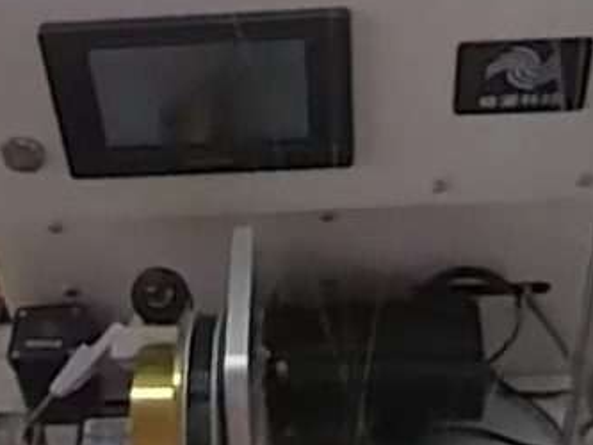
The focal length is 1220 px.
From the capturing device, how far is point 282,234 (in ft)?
2.165

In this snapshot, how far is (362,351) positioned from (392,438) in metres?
0.054

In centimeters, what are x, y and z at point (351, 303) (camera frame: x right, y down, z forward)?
(3.0, 4.5, 67.7)

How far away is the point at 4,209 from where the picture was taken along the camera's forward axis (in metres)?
0.646

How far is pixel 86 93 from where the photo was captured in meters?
0.562

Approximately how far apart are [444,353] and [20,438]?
24.0 cm

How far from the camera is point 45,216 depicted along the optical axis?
657 mm

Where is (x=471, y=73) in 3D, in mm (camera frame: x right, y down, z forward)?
(78, -66, 554)

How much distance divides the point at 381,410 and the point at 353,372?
0.091 ft

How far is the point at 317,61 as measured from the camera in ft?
1.828

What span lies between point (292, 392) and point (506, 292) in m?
0.131

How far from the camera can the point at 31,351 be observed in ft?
2.201

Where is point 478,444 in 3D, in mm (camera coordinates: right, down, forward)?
(103, 126, 693)

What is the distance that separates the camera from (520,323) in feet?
2.311

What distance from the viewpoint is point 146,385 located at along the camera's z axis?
539 mm

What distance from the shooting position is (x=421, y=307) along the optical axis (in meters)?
0.685

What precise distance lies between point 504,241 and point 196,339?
8.62 inches
